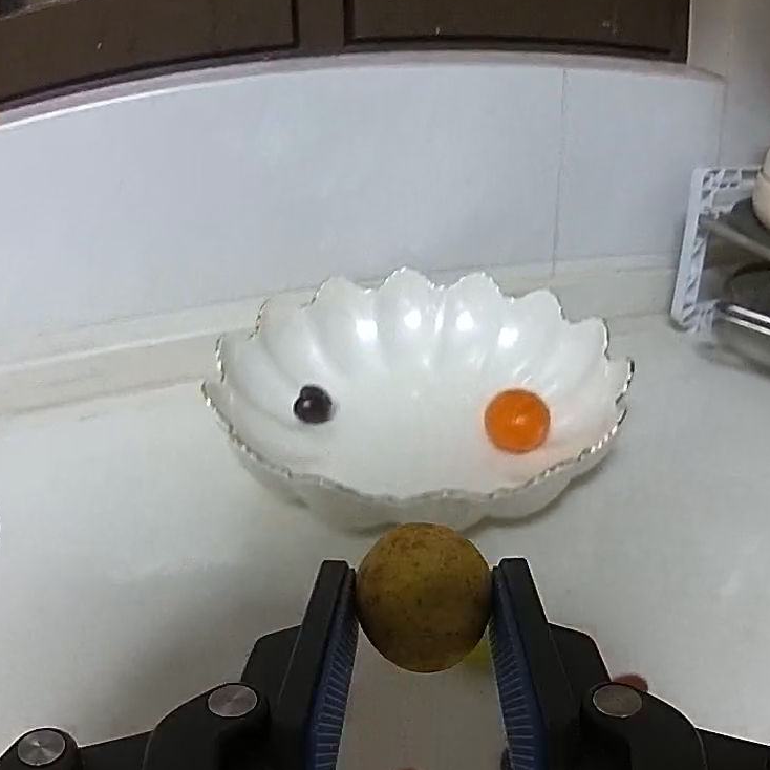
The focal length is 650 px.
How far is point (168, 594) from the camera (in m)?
0.347
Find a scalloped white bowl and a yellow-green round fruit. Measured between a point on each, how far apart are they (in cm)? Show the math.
Scalloped white bowl: pixel (410, 358), depth ≈ 53.5 cm
Yellow-green round fruit: pixel (422, 584), depth ≈ 11.1 cm
Gap across the image ≈ 7.1 cm
Depth gap = 53.5 - 11.1 = 42.4 cm
Straight-line distance = sqrt(gap across the image^2 + depth gap^2) = sqrt(7.1^2 + 42.4^2) = 43.0 cm
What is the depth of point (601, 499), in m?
0.414
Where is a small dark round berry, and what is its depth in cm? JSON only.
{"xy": [311, 405], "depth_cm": 46.4}
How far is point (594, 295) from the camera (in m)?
0.616
